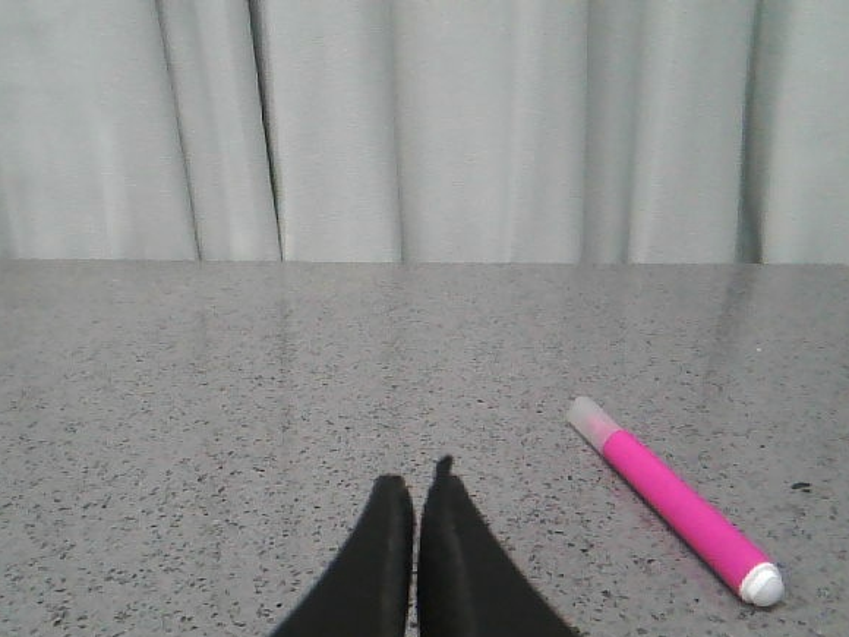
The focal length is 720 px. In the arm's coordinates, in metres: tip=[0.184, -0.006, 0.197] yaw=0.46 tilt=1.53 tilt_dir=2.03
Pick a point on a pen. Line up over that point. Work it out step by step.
Pen: pixel (744, 567)
Going straight down, the gripper lands: below the image
Offset right in the image ≈ 0.106 m
Offset up in the image ≈ 0.090 m
Image right, in the arm's axes = (cos(yaw), sin(yaw)) = (cos(0.46), sin(0.46)) = (0.896, 0.444)
Image up, in the arm's axes = (-sin(yaw), cos(yaw)) = (-0.444, 0.896)
Move = offset right × image right + offset up × image up = 0.106 × (0.896, 0.444) + 0.090 × (-0.444, 0.896) = (0.055, 0.128) m
Goal = tip + move = (0.184, -0.006) + (0.055, 0.128) = (0.239, 0.122) m
Distance to move = √(0.055² + 0.128²) = 0.139 m
Already lined up (within 0.02 m)? 0.139 ≥ 0.02, so no
